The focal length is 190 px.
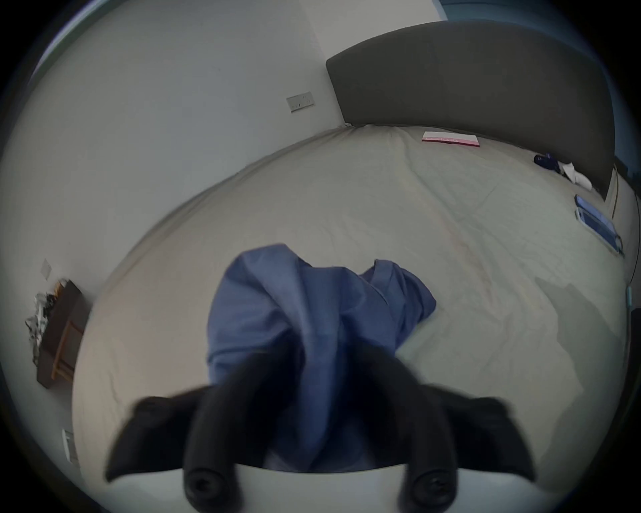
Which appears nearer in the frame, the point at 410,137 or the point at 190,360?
the point at 190,360

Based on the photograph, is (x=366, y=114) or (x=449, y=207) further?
(x=366, y=114)

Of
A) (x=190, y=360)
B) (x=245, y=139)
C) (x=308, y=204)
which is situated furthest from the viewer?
(x=245, y=139)

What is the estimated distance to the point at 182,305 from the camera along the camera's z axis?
272mm

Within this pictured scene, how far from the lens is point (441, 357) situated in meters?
0.126

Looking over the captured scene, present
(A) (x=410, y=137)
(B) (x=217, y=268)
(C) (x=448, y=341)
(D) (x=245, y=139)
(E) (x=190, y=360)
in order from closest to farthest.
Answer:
(C) (x=448, y=341)
(E) (x=190, y=360)
(B) (x=217, y=268)
(A) (x=410, y=137)
(D) (x=245, y=139)

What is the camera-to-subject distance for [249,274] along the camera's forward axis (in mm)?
120

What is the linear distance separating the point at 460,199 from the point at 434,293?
0.199m

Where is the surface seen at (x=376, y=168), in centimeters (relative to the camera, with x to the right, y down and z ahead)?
(13.4, -21.6, 41.7)

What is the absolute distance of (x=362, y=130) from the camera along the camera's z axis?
826 mm

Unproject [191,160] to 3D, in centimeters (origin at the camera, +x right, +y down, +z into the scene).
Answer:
(-68.8, -51.8, 77.4)

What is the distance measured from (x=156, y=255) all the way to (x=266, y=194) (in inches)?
18.03

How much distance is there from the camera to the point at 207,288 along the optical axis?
0.926 feet

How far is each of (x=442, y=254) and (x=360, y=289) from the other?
0.491 ft

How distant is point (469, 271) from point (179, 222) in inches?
36.43

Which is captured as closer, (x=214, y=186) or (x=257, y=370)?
(x=257, y=370)

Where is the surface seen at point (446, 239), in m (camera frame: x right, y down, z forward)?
(0.163, -0.023, 0.210)

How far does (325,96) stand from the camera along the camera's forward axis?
0.943 metres

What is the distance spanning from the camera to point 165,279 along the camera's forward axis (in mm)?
358

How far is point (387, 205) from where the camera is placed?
297 millimetres

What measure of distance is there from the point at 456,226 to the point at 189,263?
20.19 inches

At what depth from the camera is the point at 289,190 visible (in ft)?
1.529

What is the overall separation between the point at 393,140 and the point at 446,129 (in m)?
0.309
